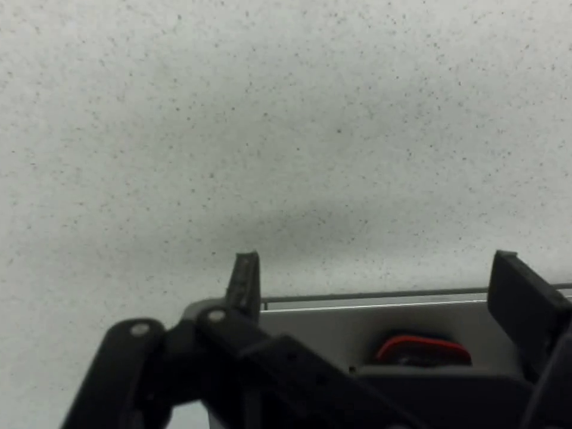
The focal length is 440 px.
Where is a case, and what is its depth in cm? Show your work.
Pixel: (422, 350)
Edges: (378, 348), (469, 354)
Apparent span = √((469 − 378)² + (354 − 348)²) = 91 px
True span ≈ 6.9 cm
Distance = focal length × true span / apparent span = 440 × 6.9 / 91 = 33.4 cm
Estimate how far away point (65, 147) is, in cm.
27.6
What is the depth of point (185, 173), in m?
0.29
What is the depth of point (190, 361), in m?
0.11
